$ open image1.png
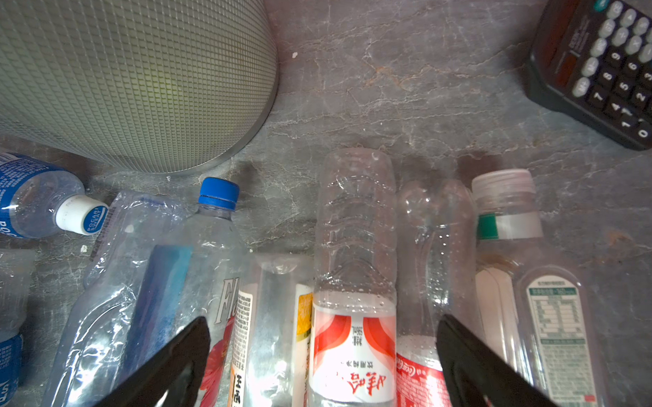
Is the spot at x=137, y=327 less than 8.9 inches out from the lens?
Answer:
yes
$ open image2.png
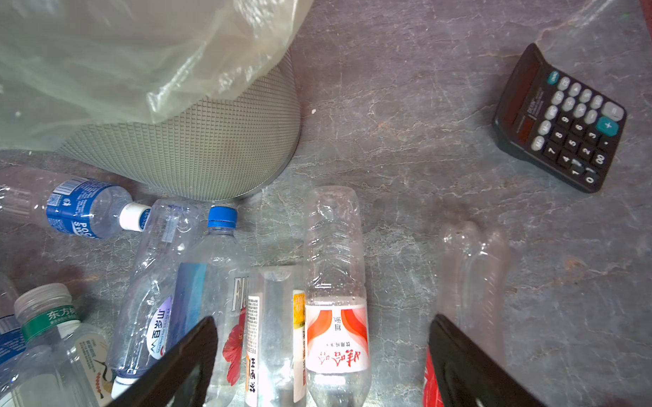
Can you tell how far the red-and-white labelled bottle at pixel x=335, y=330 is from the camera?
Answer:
8.3 inches
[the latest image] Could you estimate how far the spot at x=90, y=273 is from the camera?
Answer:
11.7 inches
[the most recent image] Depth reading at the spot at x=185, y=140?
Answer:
6.9 inches
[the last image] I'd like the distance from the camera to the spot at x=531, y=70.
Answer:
11.3 inches
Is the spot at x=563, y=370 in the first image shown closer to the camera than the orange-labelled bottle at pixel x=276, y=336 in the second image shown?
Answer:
yes
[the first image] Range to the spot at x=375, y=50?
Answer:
10.1 inches
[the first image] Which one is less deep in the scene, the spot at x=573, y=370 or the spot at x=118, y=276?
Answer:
the spot at x=573, y=370
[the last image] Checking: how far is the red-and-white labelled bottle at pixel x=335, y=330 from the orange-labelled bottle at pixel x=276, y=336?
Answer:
2.2 inches
